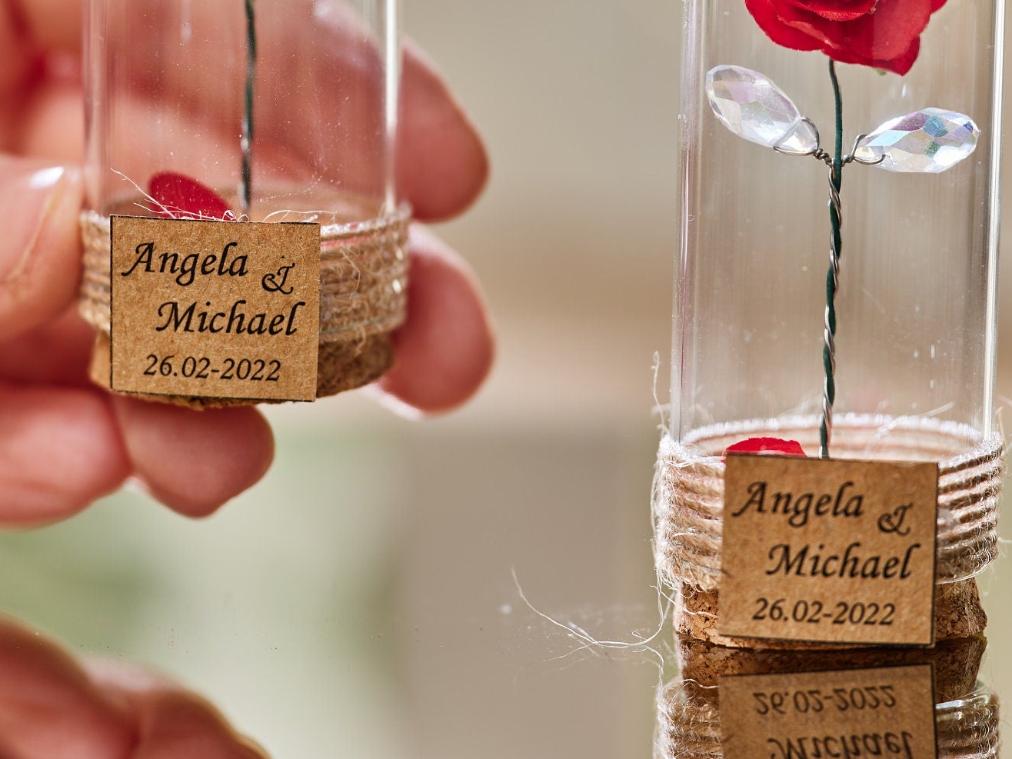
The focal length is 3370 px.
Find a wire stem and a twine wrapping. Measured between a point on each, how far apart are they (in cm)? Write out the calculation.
Wire stem: pixel (830, 287), depth ≈ 32.4 cm
Twine wrapping: pixel (849, 441), depth ≈ 33.6 cm
Offset across the image ≈ 1.6 cm
Depth offset = 33.6 - 32.4 = 1.2 cm
Total distance = √(offset across the image² + depth offset²) = √(1.6² + 1.2²) = 2.0 cm
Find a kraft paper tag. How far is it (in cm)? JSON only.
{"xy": [828, 550], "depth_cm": 30.9}
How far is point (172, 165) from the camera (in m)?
0.37
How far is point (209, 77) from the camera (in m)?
0.37
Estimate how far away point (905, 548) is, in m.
0.31
